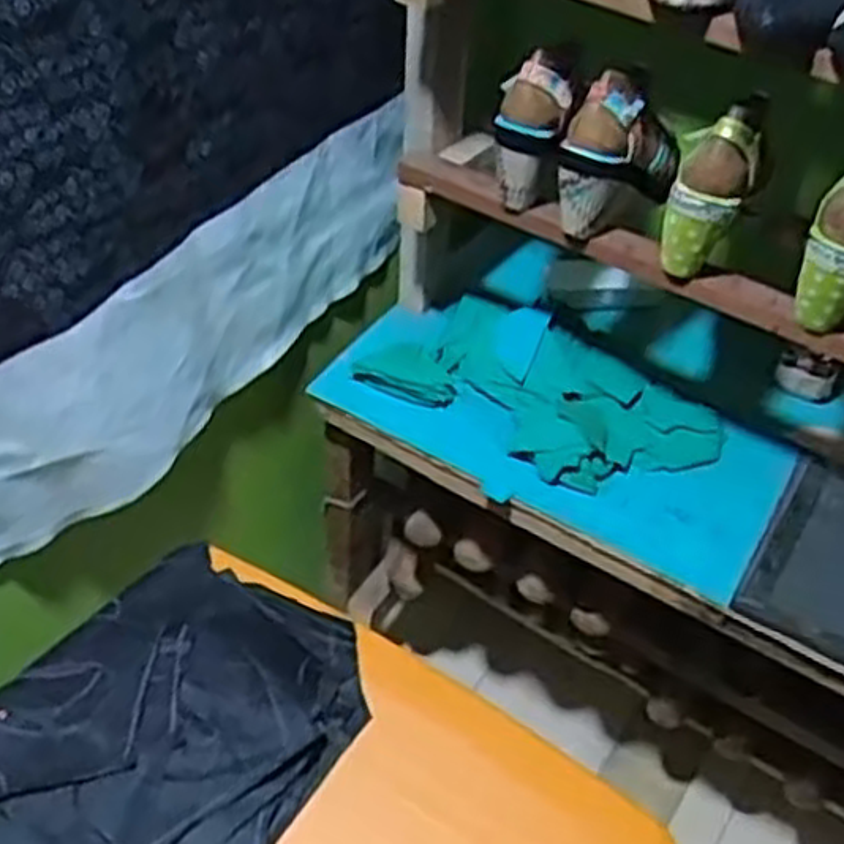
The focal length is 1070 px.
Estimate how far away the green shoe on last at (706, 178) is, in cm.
99.4
